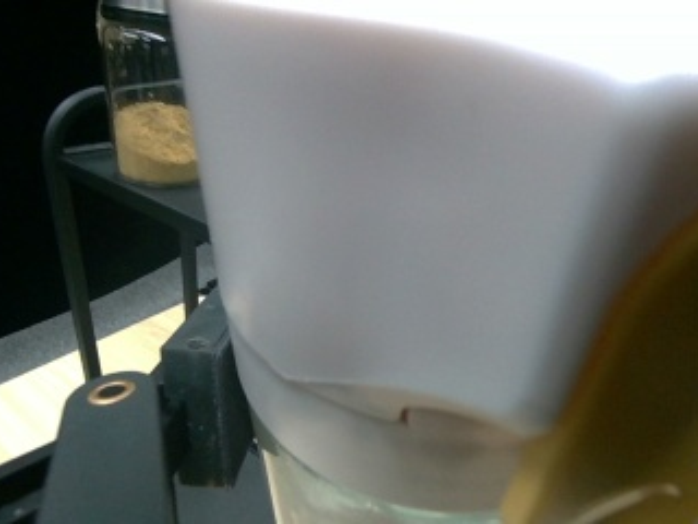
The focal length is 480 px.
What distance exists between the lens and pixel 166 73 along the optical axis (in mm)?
289

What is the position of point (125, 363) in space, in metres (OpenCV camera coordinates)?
(-0.231, 0.106, 0.506)

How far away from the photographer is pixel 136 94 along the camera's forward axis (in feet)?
0.95

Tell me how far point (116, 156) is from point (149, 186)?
0.03 metres

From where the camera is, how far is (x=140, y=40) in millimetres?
282

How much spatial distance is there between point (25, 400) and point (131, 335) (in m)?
0.12

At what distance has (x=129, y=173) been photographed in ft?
0.97

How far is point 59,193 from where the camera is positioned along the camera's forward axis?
327mm

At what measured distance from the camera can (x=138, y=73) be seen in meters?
0.29

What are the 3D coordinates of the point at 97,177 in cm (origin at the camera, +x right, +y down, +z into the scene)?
(-15.5, -5.2, 30.1)

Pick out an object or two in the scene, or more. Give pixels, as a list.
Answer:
- white-lidded jar [406, 243]

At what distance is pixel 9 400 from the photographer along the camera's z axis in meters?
0.45

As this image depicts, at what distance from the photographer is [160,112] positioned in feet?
0.97
